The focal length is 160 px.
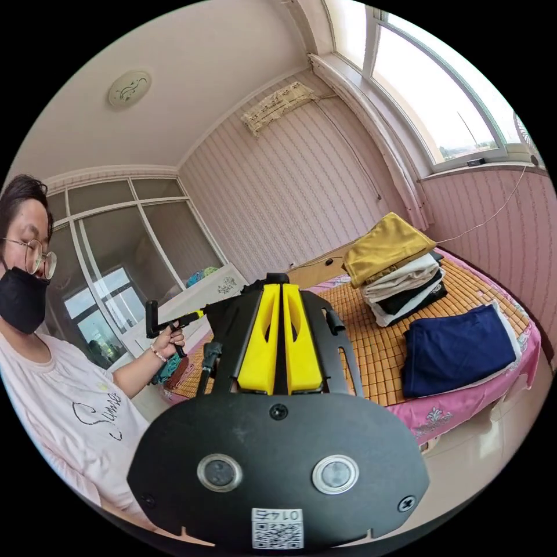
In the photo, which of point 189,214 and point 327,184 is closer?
point 327,184

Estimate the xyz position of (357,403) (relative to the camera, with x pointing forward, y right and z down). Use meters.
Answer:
(0.044, 0.027, 0.042)

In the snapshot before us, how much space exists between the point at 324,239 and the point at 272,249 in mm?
702

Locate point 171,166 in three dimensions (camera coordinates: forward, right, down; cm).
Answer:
(191.0, -179.3, -191.9)

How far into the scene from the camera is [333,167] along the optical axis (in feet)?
4.95

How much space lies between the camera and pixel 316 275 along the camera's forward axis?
141.5 cm

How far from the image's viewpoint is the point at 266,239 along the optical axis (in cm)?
211.6

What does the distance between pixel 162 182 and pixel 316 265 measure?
2651mm

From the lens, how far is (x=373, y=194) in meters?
1.50

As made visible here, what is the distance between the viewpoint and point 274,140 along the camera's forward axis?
154.1 cm

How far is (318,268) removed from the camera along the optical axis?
1.57 meters

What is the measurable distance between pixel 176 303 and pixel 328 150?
2339mm

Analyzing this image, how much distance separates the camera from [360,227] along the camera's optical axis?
66.75 inches

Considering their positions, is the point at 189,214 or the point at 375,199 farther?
the point at 189,214

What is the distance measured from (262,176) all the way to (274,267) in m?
1.23

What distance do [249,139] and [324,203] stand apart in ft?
4.35

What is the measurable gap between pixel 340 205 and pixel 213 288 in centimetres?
180.7

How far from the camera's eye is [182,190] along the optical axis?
2169mm

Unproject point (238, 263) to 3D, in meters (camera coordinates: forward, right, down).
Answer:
(2.438, -0.644, -0.300)

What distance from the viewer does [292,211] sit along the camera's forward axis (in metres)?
1.87
